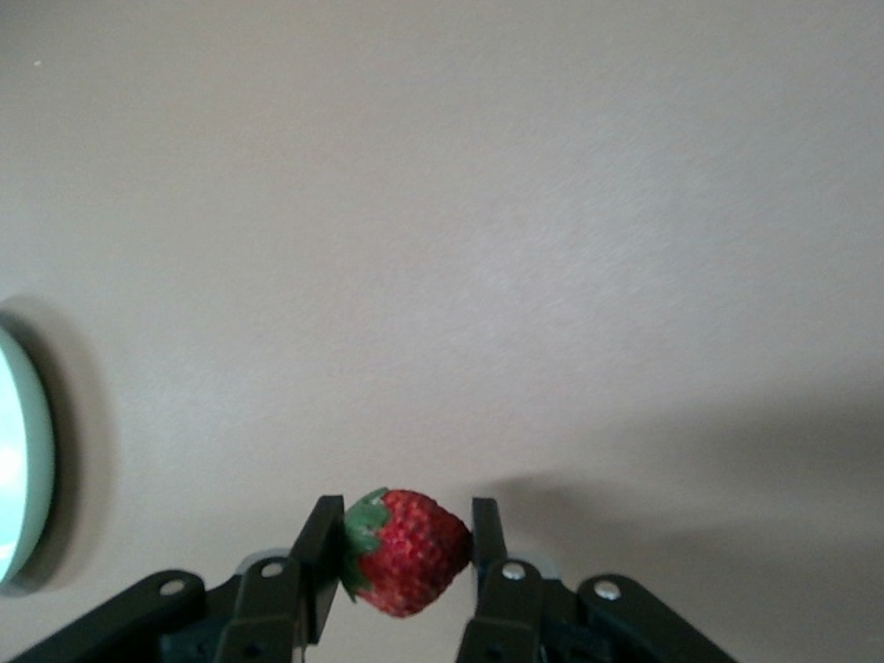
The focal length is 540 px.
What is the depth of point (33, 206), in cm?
34.8
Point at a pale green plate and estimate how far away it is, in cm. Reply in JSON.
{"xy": [25, 427], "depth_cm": 30.6}
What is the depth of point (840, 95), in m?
0.16
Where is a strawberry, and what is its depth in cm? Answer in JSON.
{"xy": [406, 546], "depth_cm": 13.7}
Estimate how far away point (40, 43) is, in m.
0.34
